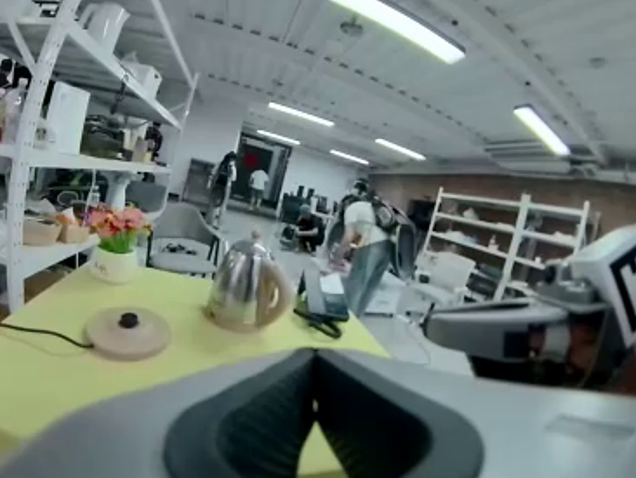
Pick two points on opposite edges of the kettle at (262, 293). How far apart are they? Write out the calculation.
Actual span ≈ 18.3 cm
Edge pixels: (215, 270), (289, 307)
Span in pixels = √((289 - 215)² + (307 - 270)²) = 83 px
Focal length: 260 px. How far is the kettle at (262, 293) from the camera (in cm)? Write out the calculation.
Depth = focal length · actual span / span in pixels = 260 · 18.3 / 83 = 57.3 cm
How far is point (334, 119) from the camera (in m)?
5.086
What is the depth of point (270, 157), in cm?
550.5
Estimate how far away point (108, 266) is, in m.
0.560
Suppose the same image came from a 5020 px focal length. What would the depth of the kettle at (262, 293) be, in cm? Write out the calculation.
Depth = focal length · actual span / span in pixels = 5020 · 18.3 / 83 = 1106.8 cm
